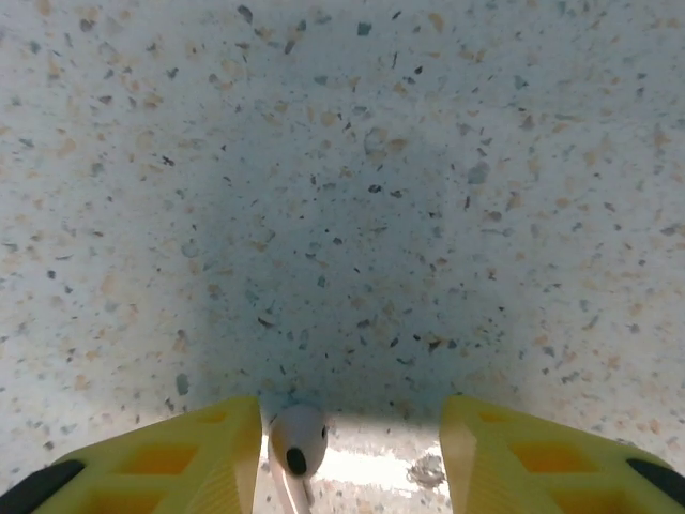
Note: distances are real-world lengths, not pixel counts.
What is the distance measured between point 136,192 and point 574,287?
10.2cm

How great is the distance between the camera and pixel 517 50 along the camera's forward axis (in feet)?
0.283

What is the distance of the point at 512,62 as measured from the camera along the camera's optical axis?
87mm

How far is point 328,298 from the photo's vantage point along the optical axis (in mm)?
97

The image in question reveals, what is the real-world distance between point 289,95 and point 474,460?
0.264 feet

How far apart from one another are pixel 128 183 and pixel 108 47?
1.18 inches

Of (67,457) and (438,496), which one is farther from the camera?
(438,496)

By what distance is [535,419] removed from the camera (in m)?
0.076

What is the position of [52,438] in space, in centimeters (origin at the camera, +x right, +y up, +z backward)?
(-7.6, -4.6, -10.8)

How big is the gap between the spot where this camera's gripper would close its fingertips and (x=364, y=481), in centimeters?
2.2

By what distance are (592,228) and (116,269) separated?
10.9 centimetres

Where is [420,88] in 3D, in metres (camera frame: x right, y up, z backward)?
(0.016, 0.037, -0.089)

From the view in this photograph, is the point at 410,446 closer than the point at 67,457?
No

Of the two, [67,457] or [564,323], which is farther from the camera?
[564,323]

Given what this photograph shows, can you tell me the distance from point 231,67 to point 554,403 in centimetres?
10.5

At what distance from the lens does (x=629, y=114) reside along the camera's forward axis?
8.6cm

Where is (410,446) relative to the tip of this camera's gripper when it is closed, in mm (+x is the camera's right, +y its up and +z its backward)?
(15, -10, -8)

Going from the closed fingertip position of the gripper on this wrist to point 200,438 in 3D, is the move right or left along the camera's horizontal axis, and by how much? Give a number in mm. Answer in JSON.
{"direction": "left", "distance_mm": 26}

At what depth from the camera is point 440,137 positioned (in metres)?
0.090

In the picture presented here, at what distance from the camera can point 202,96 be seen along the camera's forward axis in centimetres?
9.2

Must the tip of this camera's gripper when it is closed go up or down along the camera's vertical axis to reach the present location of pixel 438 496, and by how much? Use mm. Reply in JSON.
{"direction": "down", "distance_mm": 23}

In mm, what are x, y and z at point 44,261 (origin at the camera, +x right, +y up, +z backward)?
(-73, 0, -101)

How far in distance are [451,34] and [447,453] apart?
0.088m

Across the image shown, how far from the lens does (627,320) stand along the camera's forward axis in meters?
0.093

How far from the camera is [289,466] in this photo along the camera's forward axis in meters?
0.087
